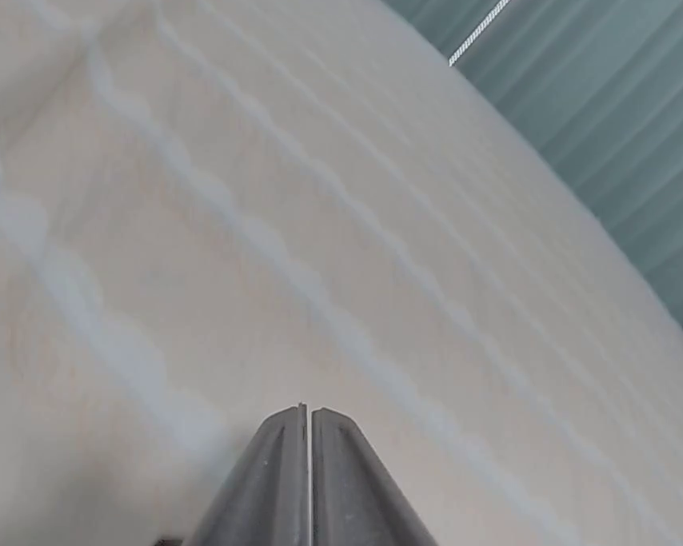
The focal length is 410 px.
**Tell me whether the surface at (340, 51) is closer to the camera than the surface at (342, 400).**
No.

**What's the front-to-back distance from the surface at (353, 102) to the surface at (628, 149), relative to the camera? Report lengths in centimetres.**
79.0

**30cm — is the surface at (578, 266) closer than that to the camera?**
No.

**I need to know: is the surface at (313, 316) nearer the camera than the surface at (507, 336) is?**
Yes.

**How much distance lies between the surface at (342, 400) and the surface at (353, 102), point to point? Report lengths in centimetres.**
26.0

